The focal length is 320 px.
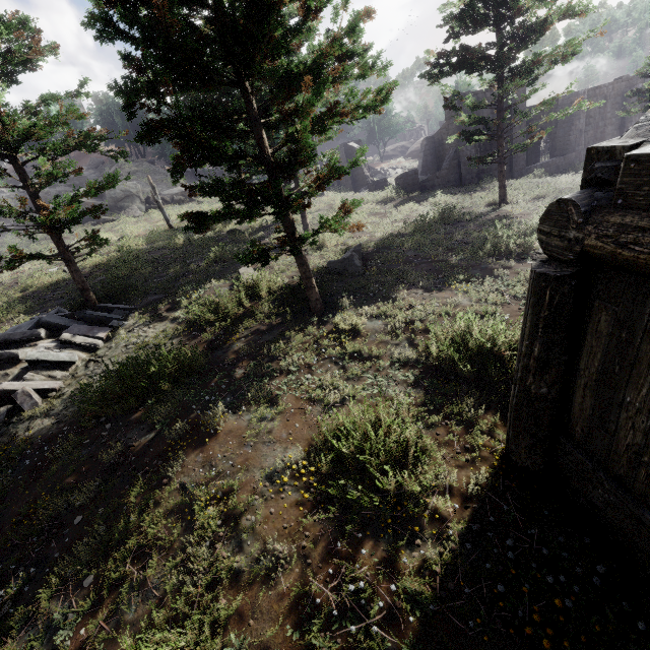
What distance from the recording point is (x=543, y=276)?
3055 mm

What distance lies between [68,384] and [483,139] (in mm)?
19259

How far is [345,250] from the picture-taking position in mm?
13992

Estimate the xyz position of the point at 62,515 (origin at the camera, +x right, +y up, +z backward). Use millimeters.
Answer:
(-4080, -2959, -5051)

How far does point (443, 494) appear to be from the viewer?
13.5ft

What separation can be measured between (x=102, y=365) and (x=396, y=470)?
8.29 meters

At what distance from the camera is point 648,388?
8.55ft

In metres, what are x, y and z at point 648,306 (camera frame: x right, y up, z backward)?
(2.44, 0.14, -2.45)

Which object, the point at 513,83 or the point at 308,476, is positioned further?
the point at 513,83

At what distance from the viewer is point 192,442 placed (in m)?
5.48

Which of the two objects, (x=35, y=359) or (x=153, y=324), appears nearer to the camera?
(x=35, y=359)

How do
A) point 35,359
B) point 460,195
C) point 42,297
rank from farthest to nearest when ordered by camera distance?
1. point 460,195
2. point 42,297
3. point 35,359

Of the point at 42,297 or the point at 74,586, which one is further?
the point at 42,297

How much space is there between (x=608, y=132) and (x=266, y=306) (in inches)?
1361

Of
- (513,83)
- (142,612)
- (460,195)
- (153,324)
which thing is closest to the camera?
(142,612)

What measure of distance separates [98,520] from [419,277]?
8780 millimetres

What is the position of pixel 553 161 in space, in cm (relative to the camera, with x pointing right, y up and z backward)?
(1858, 1328, -2648)

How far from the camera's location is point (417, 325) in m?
7.25

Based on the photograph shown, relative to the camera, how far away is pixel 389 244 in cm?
1368

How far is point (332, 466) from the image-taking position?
15.4 feet

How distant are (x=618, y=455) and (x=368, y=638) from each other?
2838 mm

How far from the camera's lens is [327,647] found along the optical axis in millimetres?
3008

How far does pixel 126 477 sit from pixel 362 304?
624 cm
